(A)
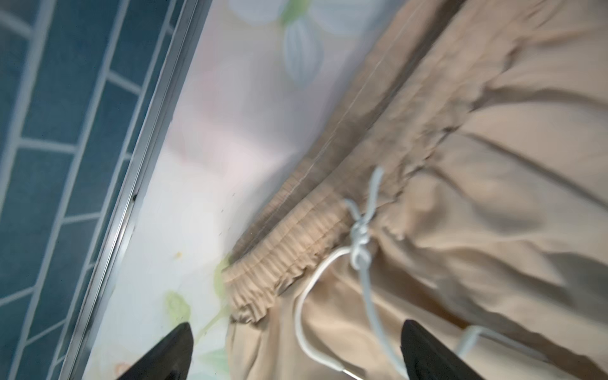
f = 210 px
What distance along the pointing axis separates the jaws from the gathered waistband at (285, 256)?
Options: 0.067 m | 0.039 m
0.067 m
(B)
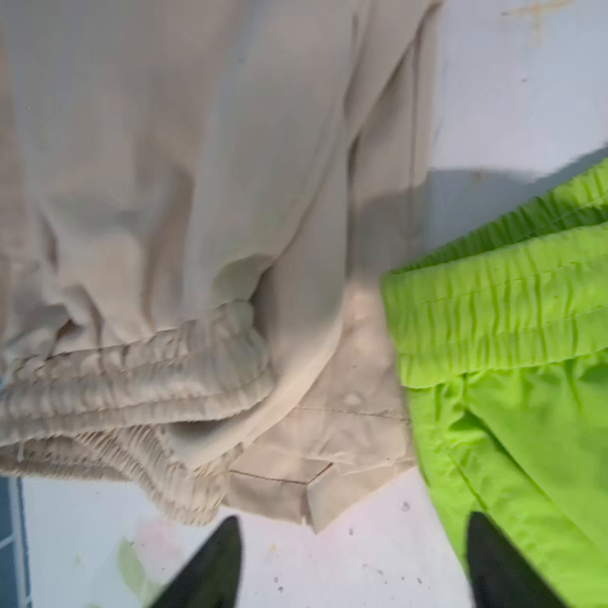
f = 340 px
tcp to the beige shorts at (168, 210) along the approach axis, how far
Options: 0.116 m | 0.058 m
0.116 m
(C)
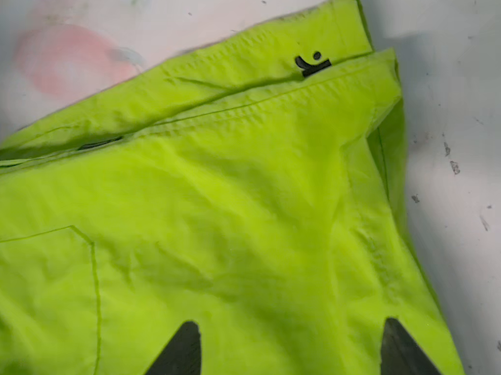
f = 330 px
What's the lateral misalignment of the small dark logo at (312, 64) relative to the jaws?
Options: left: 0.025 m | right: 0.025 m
right: 0.025 m
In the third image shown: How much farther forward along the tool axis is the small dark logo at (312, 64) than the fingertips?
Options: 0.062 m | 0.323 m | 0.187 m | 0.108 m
0.187 m
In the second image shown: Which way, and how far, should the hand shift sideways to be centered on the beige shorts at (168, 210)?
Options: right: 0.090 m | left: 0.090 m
left: 0.090 m
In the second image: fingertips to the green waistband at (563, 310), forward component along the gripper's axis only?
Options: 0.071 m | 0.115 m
0.071 m
